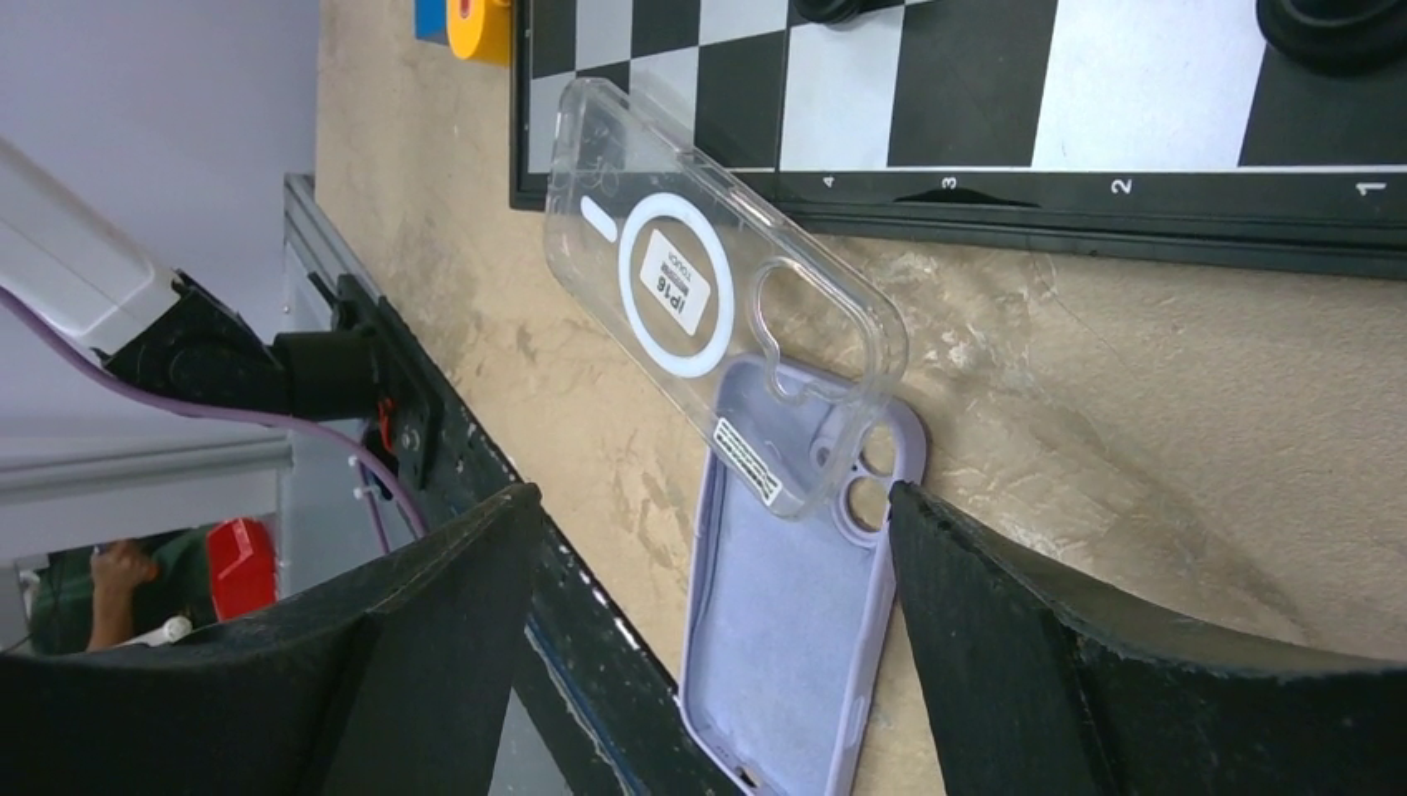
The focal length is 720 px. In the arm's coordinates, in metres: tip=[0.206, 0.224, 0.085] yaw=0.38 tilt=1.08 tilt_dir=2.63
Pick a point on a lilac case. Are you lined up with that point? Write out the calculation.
Lilac case: pixel (788, 579)
Where the gripper would land if lowered vertically: (917, 494)
Offset right in the picture ~ -0.047 m
Offset up in the picture ~ -0.034 m
Picture right, in the arm's axes = (cos(yaw), sin(yaw)) = (cos(0.38), sin(0.38)) = (0.929, 0.371)
Picture up, in the arm's axes = (-sin(yaw), cos(yaw)) = (-0.371, 0.929)
Move = offset right * picture right + offset up * picture up = -0.047 * (0.929, 0.371) + (-0.034) * (-0.371, 0.929) = (-0.031, -0.049) m
Target = tip + move = (0.206, 0.224) + (-0.031, -0.049) = (0.175, 0.175) m
Length of the move = sqrt((-0.031)**2 + (-0.049)**2) = 0.058 m
Lined up (within 0.02 m)? 0.058 >= 0.02, so no
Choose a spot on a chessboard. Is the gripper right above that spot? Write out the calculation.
Chessboard: pixel (1057, 125)
Where the gripper would land if lowered vertically: (917, 494)
Offset right in the picture ~ 0.048 m
Offset up in the picture ~ 0.082 m
Picture right, in the arm's axes = (cos(yaw), sin(yaw)) = (cos(0.38), sin(0.38)) = (0.929, 0.371)
Picture up, in the arm's axes = (-sin(yaw), cos(yaw)) = (-0.371, 0.929)
Move = offset right * picture right + offset up * picture up = 0.048 * (0.929, 0.371) + 0.082 * (-0.371, 0.929) = (0.014, 0.094) m
Target = tip + move = (0.206, 0.224) + (0.014, 0.094) = (0.220, 0.318) m
Length of the move = sqrt(0.014**2 + 0.094**2) = 0.095 m
Lined up (within 0.02 m)? 0.095 >= 0.02, so no
